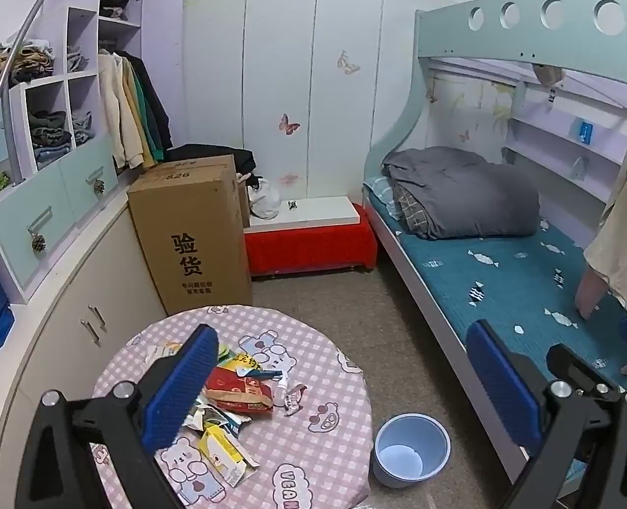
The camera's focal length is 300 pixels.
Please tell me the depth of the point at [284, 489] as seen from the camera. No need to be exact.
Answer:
roughly 14 in
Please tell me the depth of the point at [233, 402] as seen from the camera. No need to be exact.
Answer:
roughly 17 in
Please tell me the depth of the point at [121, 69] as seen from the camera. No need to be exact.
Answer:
roughly 38 in
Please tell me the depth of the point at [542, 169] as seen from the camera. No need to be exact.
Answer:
roughly 63 in
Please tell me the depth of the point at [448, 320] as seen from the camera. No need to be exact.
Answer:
roughly 40 in
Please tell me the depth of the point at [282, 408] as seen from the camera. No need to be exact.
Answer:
roughly 19 in
